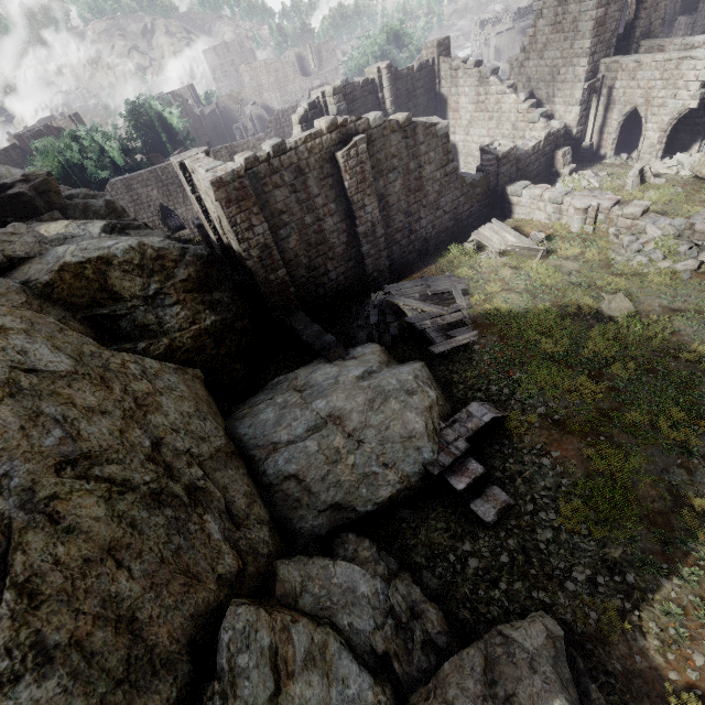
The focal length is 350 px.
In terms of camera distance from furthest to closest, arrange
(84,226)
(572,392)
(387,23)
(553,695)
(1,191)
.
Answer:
(387,23) → (1,191) → (84,226) → (572,392) → (553,695)

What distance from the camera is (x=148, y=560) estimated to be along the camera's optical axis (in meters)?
5.83

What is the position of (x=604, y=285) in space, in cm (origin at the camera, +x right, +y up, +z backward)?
(968, 256, -1355)

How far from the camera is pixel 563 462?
9.02 metres

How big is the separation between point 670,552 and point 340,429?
295 inches

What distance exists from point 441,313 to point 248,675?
1195 centimetres

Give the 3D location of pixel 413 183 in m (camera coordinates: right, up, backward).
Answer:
(2.89, 7.99, -16.66)

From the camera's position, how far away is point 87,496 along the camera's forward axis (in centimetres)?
588

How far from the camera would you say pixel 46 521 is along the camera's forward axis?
529cm

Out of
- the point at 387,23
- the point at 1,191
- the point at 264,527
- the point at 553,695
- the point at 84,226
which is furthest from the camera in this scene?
the point at 387,23

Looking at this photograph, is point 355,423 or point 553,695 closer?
point 553,695

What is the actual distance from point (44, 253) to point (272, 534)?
438 inches

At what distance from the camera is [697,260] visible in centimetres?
1285

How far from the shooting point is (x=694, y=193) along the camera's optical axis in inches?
668

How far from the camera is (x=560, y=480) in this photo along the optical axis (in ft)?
28.6

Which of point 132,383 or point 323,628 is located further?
point 132,383

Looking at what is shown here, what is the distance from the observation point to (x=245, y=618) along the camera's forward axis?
5715 mm

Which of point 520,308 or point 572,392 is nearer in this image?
point 572,392

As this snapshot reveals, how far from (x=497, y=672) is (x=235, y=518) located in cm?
556

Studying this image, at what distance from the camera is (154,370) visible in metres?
9.63

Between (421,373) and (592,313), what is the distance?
23.2ft

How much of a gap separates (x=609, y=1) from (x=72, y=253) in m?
29.7

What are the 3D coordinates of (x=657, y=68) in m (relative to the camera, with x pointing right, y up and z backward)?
(16.71, 15.57, -19.34)
